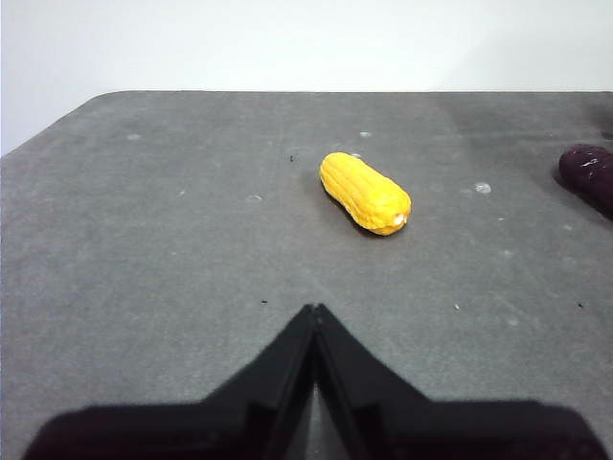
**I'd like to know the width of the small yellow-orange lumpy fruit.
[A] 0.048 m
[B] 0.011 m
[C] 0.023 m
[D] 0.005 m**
A

